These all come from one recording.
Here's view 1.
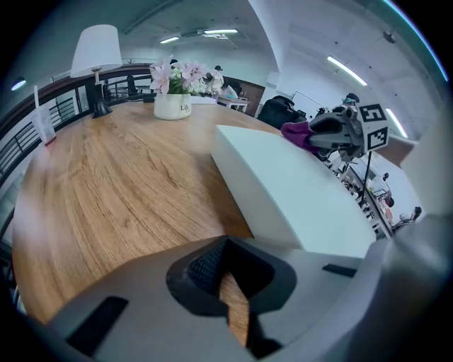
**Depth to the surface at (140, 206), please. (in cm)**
~10.3cm

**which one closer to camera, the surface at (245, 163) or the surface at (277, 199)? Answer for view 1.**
the surface at (277, 199)

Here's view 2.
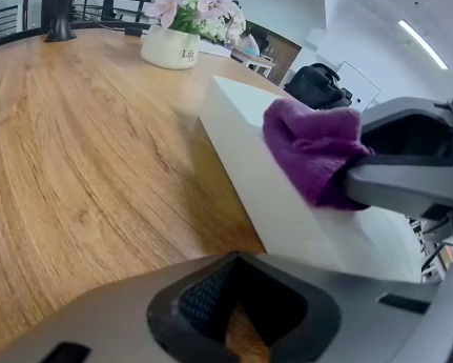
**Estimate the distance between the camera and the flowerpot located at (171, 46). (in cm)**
~24.1cm

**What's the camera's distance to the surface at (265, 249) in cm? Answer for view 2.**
~12.5cm

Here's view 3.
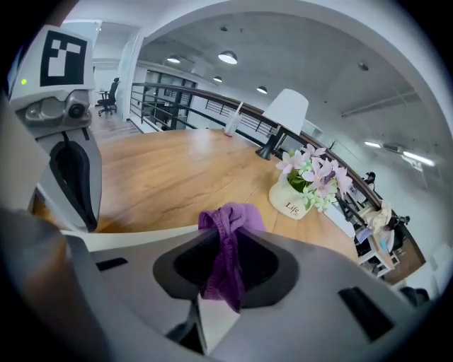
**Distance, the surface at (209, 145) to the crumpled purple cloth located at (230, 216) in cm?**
~39.5cm

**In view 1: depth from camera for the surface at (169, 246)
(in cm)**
~8.8cm

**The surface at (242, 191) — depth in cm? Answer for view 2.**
~13.9cm

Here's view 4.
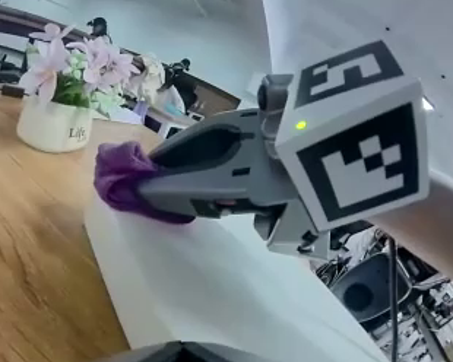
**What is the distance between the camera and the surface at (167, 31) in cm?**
~440.3cm

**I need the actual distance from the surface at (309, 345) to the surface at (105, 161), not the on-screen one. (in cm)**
~22.7cm

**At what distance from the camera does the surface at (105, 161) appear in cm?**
~17.1cm

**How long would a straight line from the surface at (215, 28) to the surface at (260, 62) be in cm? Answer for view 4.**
~116.8cm

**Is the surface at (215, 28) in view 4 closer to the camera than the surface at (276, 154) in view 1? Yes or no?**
no

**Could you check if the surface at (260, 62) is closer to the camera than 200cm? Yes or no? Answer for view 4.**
no

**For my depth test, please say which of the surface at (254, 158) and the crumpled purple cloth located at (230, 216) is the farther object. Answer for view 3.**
the surface at (254, 158)

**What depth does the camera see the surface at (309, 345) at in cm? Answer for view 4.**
~14.3cm

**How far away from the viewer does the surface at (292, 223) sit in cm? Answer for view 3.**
~25.9cm

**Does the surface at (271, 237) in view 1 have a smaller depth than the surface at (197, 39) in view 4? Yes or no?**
yes

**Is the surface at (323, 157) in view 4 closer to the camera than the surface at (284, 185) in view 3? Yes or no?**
yes

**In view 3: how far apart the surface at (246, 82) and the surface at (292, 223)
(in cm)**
~598.3cm

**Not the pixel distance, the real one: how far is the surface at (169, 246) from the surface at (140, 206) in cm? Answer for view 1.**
~5.9cm

